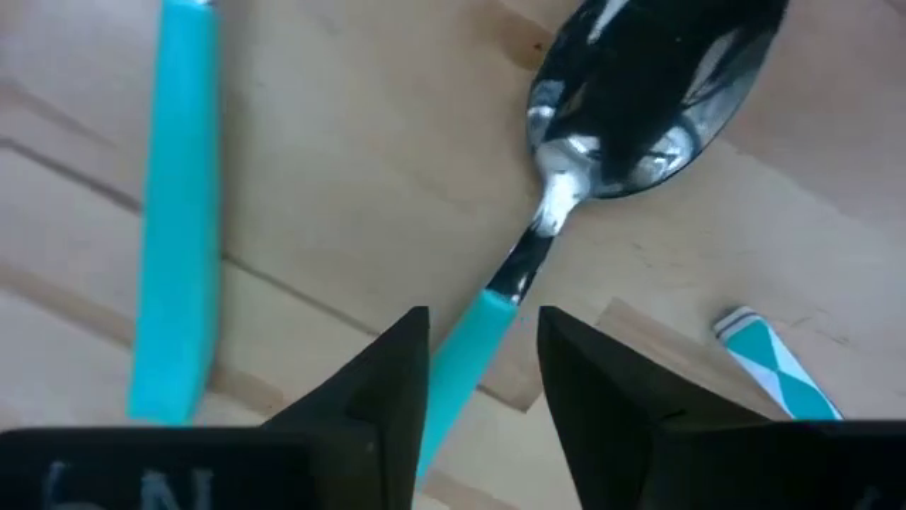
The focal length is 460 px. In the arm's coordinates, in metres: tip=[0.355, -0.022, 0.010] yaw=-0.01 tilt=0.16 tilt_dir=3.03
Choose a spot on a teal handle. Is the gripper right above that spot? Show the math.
Teal handle: at (180, 252)
Where the gripper would land: (494, 325)
Gap right in the picture ≈ -0.074 m
Gap up in the picture ≈ 0.017 m
Picture right, in the arm's axes = (cos(yaw), sin(yaw)) = (cos(-0.01), sin(-0.01)) = (1.000, -0.010)
Picture up, in the arm's axes = (-sin(yaw), cos(yaw)) = (0.010, 1.000)
Move = gap right · picture right + gap up · picture up = -0.074 · (1.000, -0.010) + 0.017 · (0.010, 1.000) = (-0.074, 0.018) m
Goal = tip + move = (0.355, -0.022) + (-0.074, 0.018) = (0.281, -0.004) m
Distance to move = √((-0.074)² + 0.018²) = 0.076 m
Lined up (within 0.02 m)? 0.076 ≥ 0.02, so no
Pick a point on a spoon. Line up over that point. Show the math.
Spoon: at (643, 82)
Where the gripper would land: (494, 325)
Gap right in the picture ≈ 0.026 m
Gap up in the picture ≈ 0.055 m
Picture right, in the arm's axes = (cos(yaw), sin(yaw)) = (cos(-0.01), sin(-0.01)) = (1.000, -0.010)
Picture up, in the arm's axes = (-sin(yaw), cos(yaw)) = (0.010, 1.000)
Move = gap right · picture right + gap up · picture up = 0.026 · (1.000, -0.010) + 0.055 · (0.010, 1.000) = (0.027, 0.055) m
Goal = tip + move = (0.355, -0.022) + (0.027, 0.055) = (0.382, 0.033) m
Distance to move = √(0.027² + 0.055²) = 0.061 m
Already lined up (within 0.02 m)? 0.061 ≥ 0.02, so no
